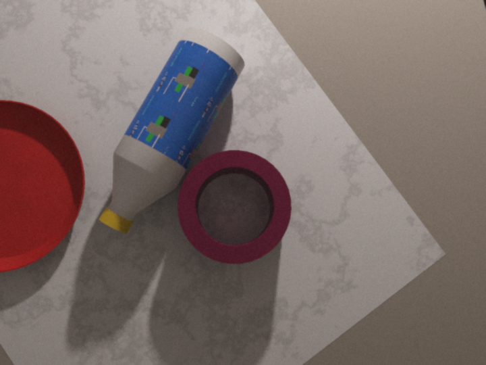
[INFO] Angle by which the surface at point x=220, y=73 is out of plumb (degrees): 50
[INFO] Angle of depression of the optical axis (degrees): 83
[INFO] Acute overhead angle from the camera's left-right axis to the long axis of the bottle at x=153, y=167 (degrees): 62
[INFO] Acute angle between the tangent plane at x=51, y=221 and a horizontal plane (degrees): 0
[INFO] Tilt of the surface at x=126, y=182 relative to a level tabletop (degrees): 30
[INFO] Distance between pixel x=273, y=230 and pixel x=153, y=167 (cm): 13
